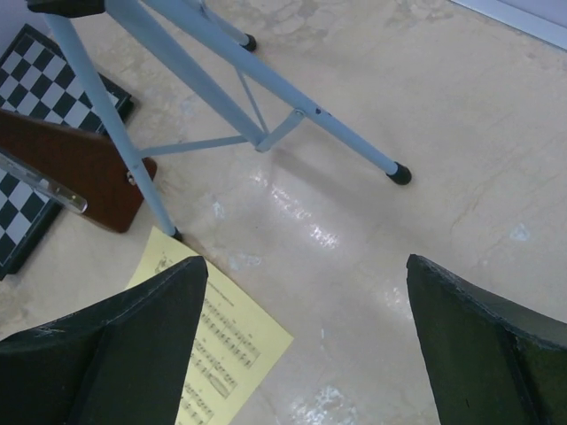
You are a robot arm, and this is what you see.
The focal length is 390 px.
Q: Would a sideways shift to the camera's right take the gripper away from or toward the brown metronome?
A: Away from
Q: Where would you grab the brown metronome, its left or right side, to pull it in toward the middle of the image?
A: Right
Q: In a selfie-style mirrored version of this photo, is the stand at x=163, y=44 on the right side?
A: Yes
Q: Which thirds line would the stand at x=163, y=44 have to cross the centre of the frame to reach: left or right?
A: Right
